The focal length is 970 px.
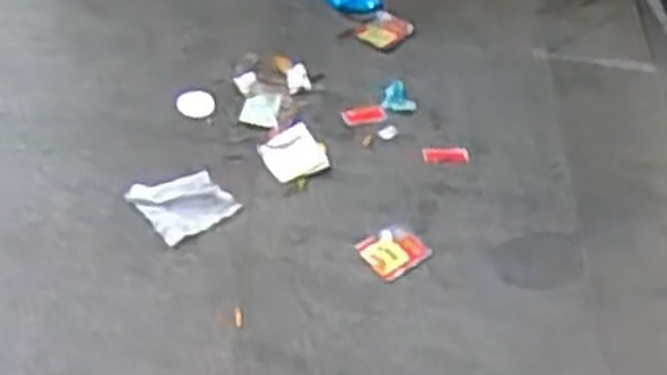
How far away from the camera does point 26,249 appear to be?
149.5 centimetres

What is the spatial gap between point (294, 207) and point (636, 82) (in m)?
0.79

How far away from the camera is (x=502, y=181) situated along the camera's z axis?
1744 mm

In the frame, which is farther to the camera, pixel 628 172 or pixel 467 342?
pixel 628 172

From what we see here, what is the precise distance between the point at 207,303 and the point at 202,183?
0.23 meters

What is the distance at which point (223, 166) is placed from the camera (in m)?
1.68

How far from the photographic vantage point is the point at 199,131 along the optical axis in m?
1.72

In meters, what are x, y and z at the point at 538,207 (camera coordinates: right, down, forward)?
(0.351, 0.034, 1.722)

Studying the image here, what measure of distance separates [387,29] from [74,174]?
2.301ft

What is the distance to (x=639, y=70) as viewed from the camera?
6.673 ft

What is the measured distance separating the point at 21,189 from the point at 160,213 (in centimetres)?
23.3

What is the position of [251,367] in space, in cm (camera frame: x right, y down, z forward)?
(-11.5, 25.3, 136.0)

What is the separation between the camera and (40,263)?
1.48m

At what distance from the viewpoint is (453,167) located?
5.749 feet

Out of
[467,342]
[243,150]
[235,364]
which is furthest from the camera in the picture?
[243,150]

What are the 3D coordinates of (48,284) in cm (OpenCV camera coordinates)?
(-43.0, 14.7, 143.5)

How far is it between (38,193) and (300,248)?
443mm

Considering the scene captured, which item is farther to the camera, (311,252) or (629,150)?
(629,150)

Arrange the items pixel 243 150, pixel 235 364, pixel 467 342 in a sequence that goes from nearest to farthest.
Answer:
pixel 235 364 → pixel 467 342 → pixel 243 150

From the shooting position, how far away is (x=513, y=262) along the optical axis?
164.6 cm

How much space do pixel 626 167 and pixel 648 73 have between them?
0.33m

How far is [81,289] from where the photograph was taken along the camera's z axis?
4.747 ft
